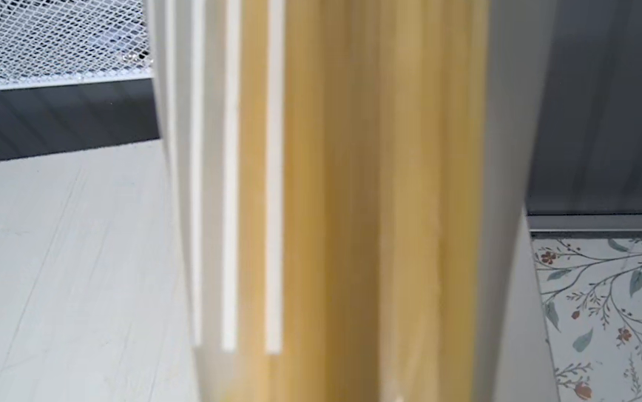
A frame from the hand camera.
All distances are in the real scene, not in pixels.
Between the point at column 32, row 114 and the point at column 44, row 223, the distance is 406 mm.
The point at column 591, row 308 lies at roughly 526 mm from the camera.
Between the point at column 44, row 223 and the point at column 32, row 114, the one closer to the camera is the point at column 44, row 223.
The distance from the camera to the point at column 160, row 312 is 251 mm.
